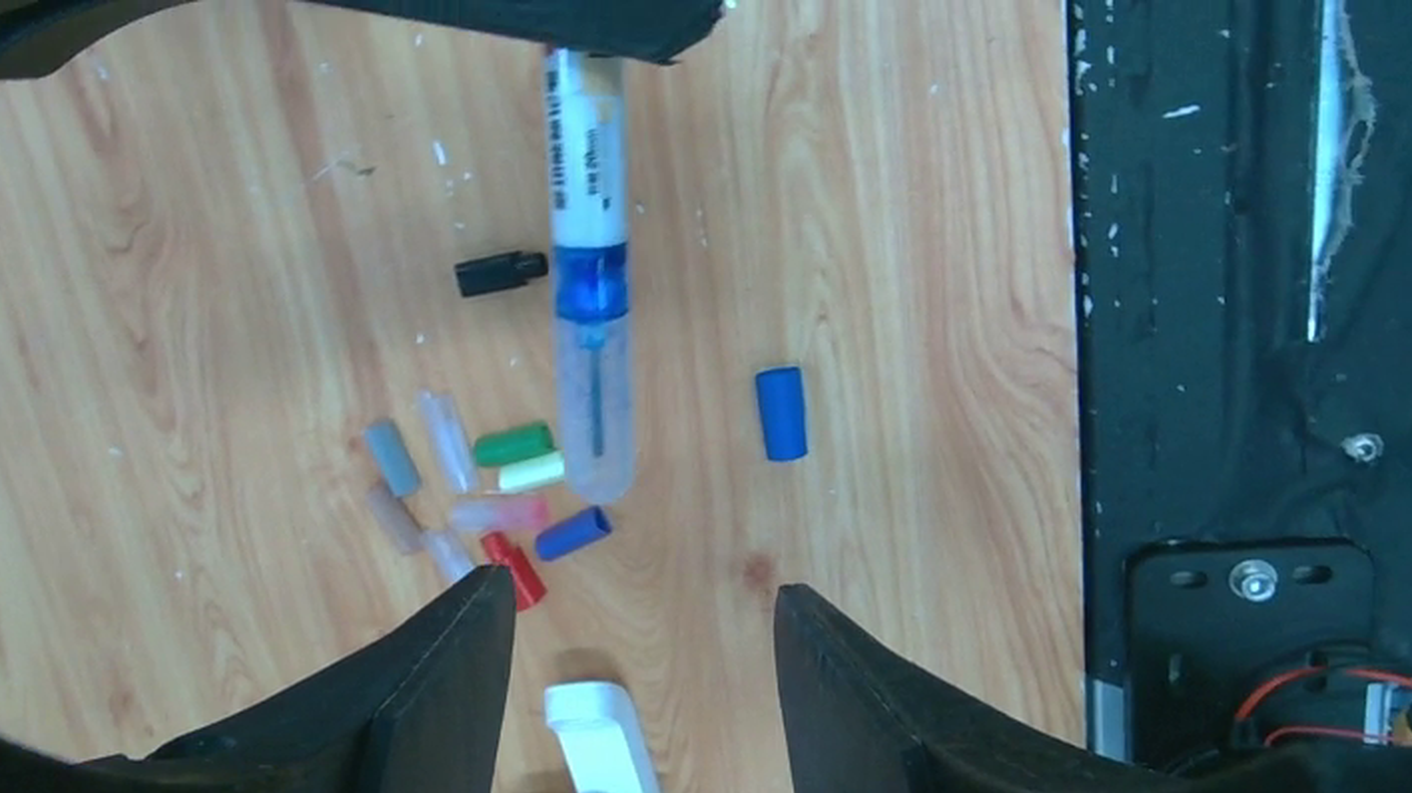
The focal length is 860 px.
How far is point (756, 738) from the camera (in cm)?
35.7
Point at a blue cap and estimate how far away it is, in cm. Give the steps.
Location: (778, 379)
Edges: (777, 369), (787, 460)
Apparent size = sqrt((787 - 777)^2 + (460 - 369)^2) = 92 px
Actual size: about 3.2 cm
Distance from the camera = focal length * actual size / apparent size = 860 * 3.2 / 92 = 29.9 cm
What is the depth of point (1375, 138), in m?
0.241
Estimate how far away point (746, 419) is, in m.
0.317
